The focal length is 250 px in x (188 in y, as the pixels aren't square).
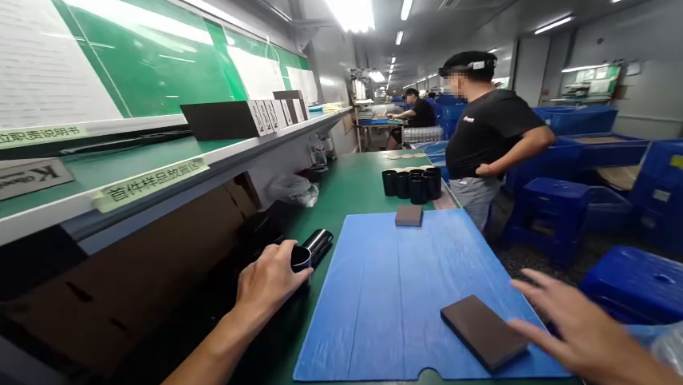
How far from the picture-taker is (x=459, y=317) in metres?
0.383

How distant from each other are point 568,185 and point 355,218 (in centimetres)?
151.8

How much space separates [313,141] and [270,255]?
1.066 m

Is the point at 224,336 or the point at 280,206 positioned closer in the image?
the point at 224,336

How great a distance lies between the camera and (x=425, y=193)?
77.5cm

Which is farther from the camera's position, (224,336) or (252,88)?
(252,88)

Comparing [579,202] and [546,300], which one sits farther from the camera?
[579,202]

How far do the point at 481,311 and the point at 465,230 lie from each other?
0.284 meters

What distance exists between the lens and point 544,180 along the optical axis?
1445 mm

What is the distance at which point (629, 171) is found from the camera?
232.2 centimetres

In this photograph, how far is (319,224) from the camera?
0.762 m

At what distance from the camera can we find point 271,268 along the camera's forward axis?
40.5 centimetres

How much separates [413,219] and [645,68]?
6709mm

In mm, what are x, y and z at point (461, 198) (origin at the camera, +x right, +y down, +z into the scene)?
(620, 43, 1212)

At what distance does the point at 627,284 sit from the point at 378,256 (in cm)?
87.6

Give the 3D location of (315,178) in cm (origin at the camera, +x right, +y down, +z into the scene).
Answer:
(-11.3, -9.1, 116.9)

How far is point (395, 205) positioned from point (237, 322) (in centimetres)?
60.0

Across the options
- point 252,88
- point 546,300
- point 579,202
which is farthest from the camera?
point 579,202

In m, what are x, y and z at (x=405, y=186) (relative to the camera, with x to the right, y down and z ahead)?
(0.222, -0.028, 0.828)

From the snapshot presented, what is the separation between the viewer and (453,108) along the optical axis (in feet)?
14.904

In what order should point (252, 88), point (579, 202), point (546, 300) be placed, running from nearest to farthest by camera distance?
point (546, 300)
point (252, 88)
point (579, 202)

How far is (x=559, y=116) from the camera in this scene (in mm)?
2212

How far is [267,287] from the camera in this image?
38.4cm
